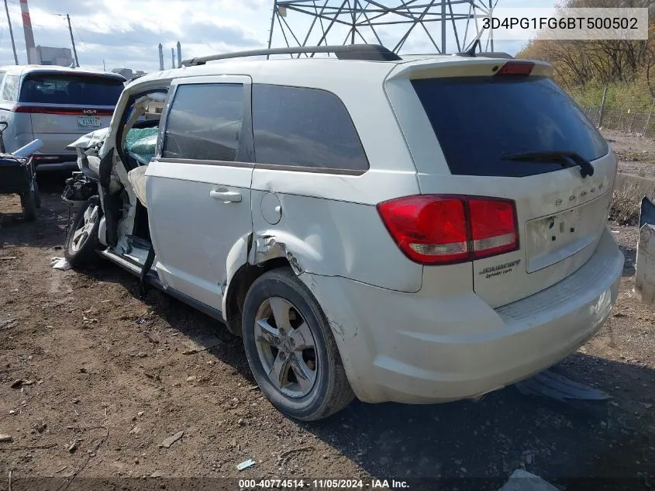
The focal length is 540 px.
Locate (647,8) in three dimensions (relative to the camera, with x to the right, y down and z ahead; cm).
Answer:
(1390, -1030, 2333)

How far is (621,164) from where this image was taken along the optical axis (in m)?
10.7

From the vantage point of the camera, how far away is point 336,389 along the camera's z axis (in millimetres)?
2596

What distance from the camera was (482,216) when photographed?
2.20 meters

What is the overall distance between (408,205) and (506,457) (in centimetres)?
137

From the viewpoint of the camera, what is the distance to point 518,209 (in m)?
2.28

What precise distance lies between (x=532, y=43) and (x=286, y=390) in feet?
124

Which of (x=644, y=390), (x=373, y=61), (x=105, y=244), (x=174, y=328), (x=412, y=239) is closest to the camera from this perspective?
(x=412, y=239)

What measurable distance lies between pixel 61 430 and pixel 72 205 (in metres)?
3.46

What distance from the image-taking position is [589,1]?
91.0ft

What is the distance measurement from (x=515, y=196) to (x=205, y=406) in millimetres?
2069

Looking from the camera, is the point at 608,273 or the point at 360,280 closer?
the point at 360,280

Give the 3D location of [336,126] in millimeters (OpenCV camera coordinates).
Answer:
(44, -570, 2564)

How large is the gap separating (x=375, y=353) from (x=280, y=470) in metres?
0.79

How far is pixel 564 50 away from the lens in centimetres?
3228

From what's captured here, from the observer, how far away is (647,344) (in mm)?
3689

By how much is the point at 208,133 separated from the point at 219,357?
1.51 m

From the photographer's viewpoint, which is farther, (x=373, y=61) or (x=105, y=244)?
(x=105, y=244)

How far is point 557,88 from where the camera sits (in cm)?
301

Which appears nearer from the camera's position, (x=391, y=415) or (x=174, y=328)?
(x=391, y=415)

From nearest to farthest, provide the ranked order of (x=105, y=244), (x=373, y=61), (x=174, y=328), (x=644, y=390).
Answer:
1. (x=373, y=61)
2. (x=644, y=390)
3. (x=174, y=328)
4. (x=105, y=244)

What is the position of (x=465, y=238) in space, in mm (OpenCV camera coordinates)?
(559, -28, 2176)

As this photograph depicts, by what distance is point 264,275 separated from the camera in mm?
2854
